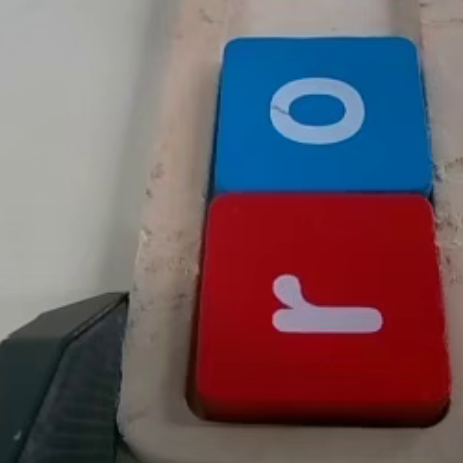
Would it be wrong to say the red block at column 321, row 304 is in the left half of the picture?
Yes.
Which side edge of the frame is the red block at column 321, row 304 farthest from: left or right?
Left.
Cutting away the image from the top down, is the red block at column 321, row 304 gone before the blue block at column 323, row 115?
No.
